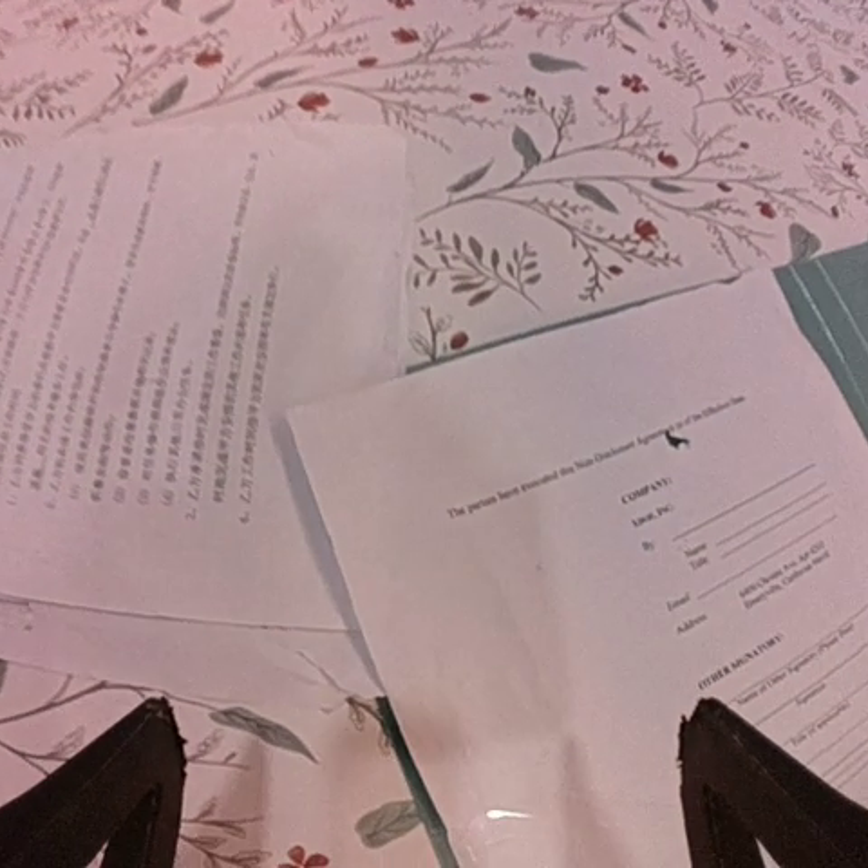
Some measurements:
Prompt: To grab the paper at pixel (617, 519), do I steer left or right?
Response: Right

Prompt: Moving forward 7.7 cm along where it's aimed, does the hand stay short of the paper at pixel (617, 519)? (Y/N)
Response: Y

